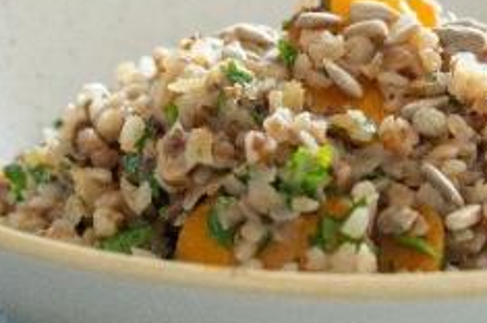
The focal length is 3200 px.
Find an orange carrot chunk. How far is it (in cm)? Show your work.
Position in the image: (202, 241)
Edges: (189, 214), (214, 266)
Size in pixels = sqrt((214 - 189)^2 + (266 - 214)^2) = 58 px
True size ≈ 1.2 cm
Distance from the camera = focal length * true size / size in pixels = 3200 * 1.2 / 58 = 66.2 cm
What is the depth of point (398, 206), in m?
0.683
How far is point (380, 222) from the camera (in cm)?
68.1
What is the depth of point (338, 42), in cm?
70.8
